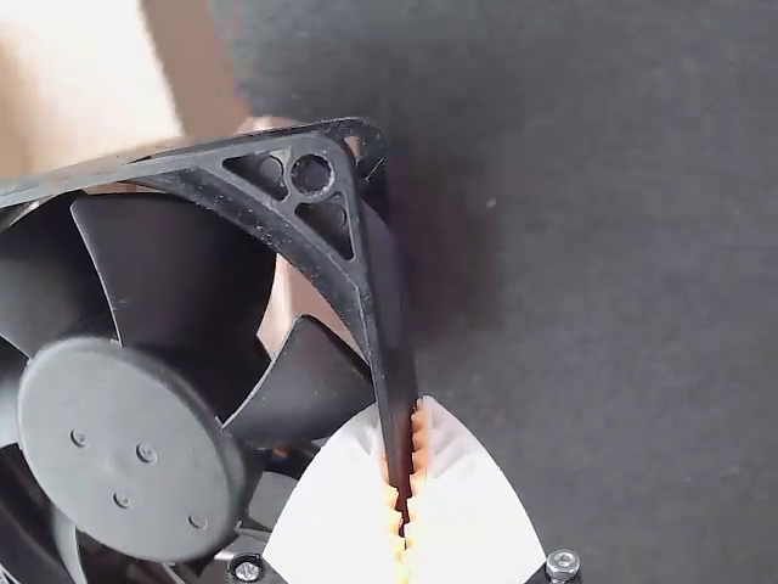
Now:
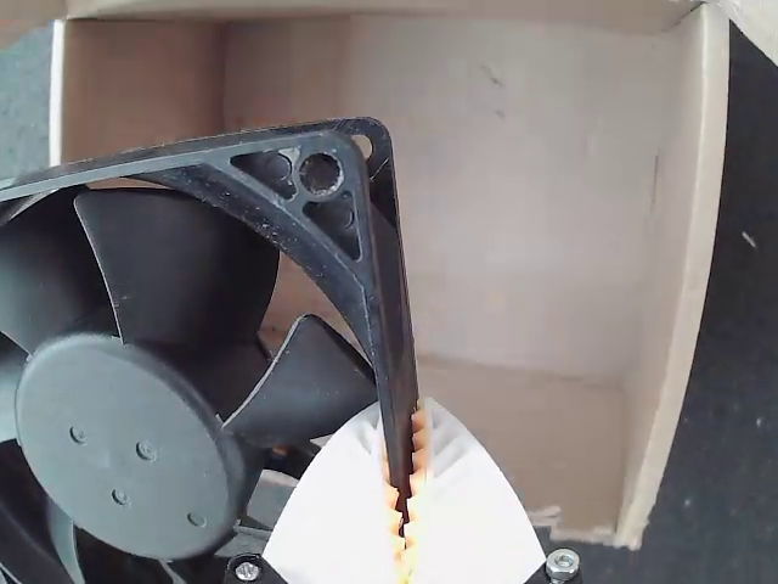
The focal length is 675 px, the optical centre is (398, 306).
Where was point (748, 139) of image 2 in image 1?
[417, 182]
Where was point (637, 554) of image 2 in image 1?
hidden
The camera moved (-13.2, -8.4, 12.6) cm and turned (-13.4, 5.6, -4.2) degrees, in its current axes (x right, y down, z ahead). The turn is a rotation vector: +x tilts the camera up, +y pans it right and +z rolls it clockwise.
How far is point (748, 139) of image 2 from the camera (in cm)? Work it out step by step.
Same point in image 1: (417, 182)
Lens distortion: too large to triangulate
Depth by eye ≈ 18.8 cm
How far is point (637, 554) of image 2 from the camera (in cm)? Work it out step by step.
Same point in image 1: hidden, so can't triangulate
Depth by eye ≈ 24.6 cm
